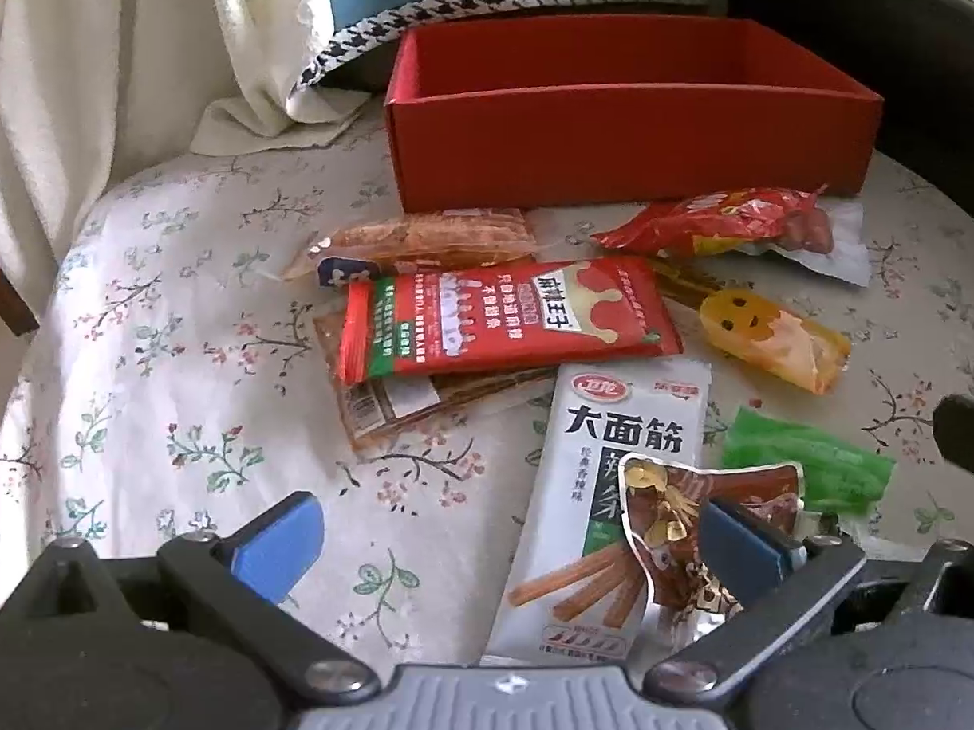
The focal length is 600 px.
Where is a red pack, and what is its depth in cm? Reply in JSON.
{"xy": [520, 314], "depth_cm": 23.4}
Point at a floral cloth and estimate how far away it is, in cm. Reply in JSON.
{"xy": [170, 404], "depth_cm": 23.7}
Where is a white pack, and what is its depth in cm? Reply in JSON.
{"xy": [573, 602], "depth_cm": 17.4}
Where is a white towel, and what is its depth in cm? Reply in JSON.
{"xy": [156, 19], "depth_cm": 31.3}
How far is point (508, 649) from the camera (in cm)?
17.0
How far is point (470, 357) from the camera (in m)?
0.220
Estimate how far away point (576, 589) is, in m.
0.176
